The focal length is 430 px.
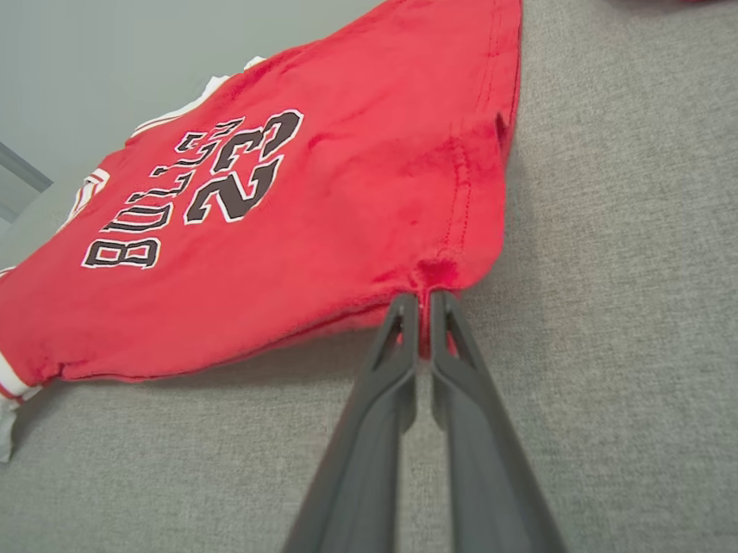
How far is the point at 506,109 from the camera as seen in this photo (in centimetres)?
18.2

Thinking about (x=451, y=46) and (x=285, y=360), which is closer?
(x=285, y=360)

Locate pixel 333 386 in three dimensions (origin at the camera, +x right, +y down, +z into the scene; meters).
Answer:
(-0.013, 0.042, 0.164)

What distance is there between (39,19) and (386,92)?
32.35 inches

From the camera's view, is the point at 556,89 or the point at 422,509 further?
the point at 556,89

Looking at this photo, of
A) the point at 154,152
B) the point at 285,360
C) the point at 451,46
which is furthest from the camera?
the point at 154,152

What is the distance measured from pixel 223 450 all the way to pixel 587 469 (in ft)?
0.451

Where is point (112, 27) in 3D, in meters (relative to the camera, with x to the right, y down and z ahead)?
(-0.429, -0.418, 0.724)

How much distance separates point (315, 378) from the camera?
0.169 metres

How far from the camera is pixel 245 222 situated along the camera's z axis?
0.237 meters

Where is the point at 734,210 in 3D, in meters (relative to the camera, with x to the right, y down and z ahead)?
(0.114, -0.021, 0.120)

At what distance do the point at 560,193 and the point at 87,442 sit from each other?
0.255 meters

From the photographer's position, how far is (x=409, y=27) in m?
0.277

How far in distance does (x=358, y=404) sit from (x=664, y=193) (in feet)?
0.423

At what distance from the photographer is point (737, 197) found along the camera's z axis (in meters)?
0.121

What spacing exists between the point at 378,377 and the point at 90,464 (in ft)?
0.695

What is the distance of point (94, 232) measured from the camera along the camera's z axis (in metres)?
0.317

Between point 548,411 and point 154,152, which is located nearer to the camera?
point 548,411

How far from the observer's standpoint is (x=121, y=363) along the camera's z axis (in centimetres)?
22.0

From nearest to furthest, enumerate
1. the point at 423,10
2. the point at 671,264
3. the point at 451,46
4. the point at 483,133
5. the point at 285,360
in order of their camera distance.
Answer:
the point at 671,264 < the point at 483,133 < the point at 285,360 < the point at 451,46 < the point at 423,10

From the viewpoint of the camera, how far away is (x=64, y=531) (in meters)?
0.211

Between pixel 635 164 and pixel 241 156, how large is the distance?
23.0cm

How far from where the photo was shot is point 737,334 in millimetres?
106
